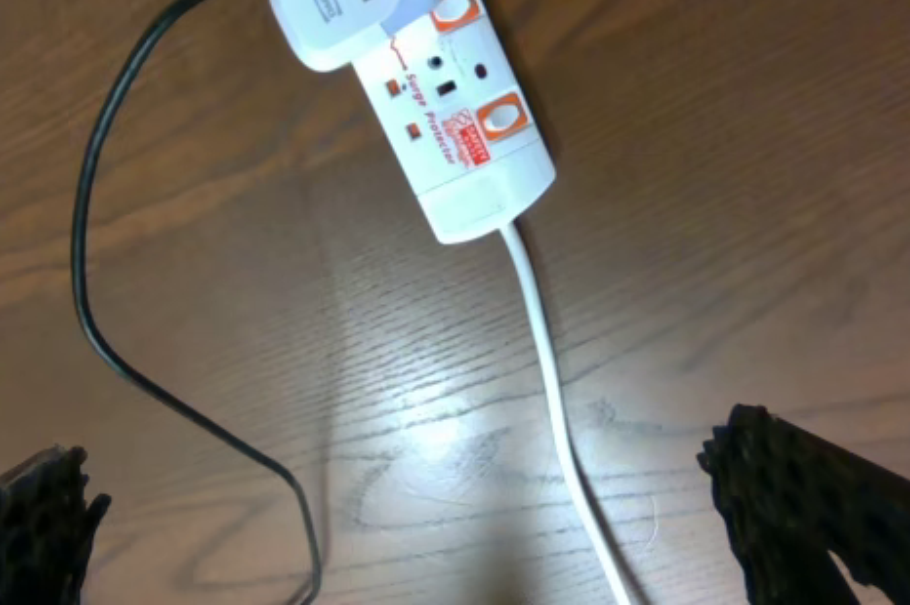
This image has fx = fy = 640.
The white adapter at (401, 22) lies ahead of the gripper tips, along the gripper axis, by 0.21 m.
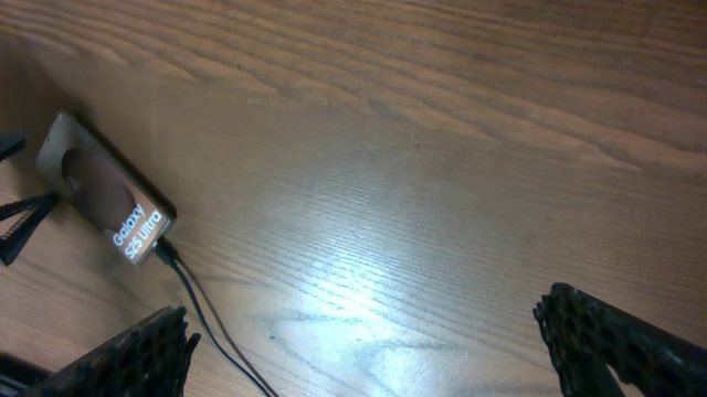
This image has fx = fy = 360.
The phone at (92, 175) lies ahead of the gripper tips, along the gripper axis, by 0.27 m.
